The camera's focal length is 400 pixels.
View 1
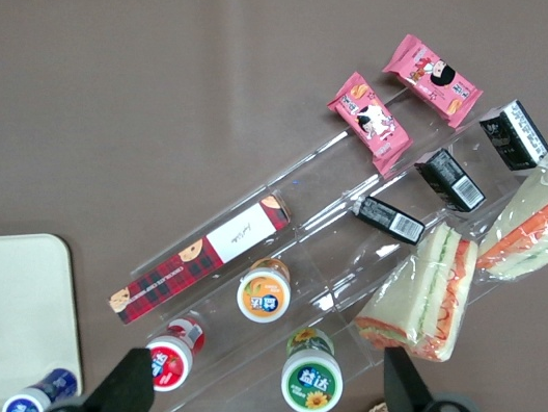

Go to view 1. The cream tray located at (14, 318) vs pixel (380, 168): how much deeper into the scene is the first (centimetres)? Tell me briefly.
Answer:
My estimate is 10 cm.
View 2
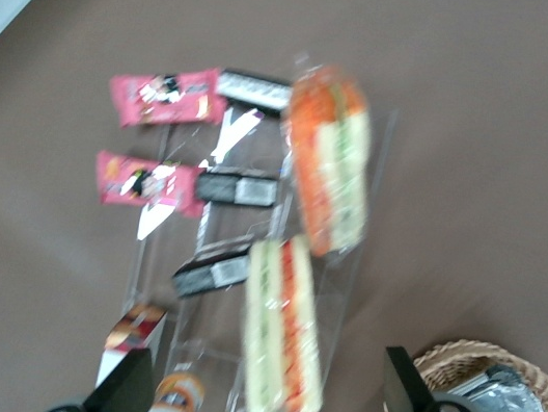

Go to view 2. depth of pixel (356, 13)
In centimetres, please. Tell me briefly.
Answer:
About 48 cm.
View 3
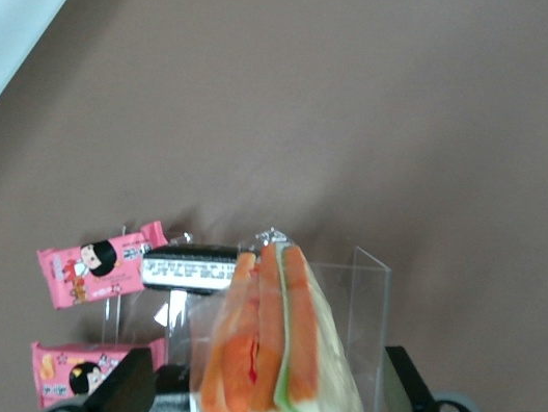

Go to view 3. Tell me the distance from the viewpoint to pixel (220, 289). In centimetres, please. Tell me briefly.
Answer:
I'd say 26 cm.
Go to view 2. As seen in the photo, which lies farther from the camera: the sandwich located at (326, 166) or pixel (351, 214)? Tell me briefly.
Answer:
Pixel (351, 214) lies farther out.
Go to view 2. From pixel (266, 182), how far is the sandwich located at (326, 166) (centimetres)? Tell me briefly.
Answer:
About 10 cm, straight-line.
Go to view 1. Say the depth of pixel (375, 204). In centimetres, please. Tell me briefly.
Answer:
Somewhere near 43 cm.
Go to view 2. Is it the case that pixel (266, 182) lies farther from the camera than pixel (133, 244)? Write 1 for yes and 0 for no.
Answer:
0
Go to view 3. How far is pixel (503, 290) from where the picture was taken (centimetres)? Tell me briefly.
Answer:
The depth is 37 cm.
